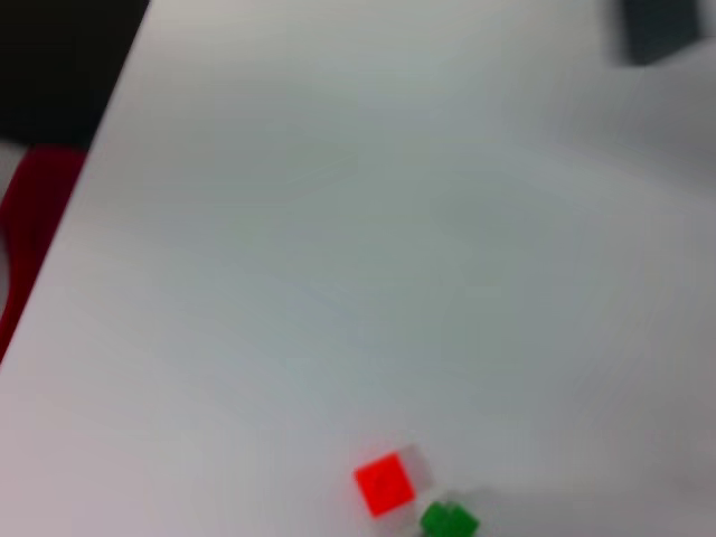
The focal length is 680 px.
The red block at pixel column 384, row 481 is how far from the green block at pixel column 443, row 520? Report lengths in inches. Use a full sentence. The direct distance between the green block at pixel column 443, row 520 and the red block at pixel column 384, row 481 works out to 0.8 in.
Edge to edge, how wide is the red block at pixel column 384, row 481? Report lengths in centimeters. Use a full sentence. The real width of the red block at pixel column 384, row 481 is roughly 1.5 cm.
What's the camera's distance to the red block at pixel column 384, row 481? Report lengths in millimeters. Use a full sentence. The depth of the red block at pixel column 384, row 481 is 217 mm.
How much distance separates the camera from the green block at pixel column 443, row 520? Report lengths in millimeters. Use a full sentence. In camera coordinates, the green block at pixel column 443, row 520 has a depth of 211 mm.
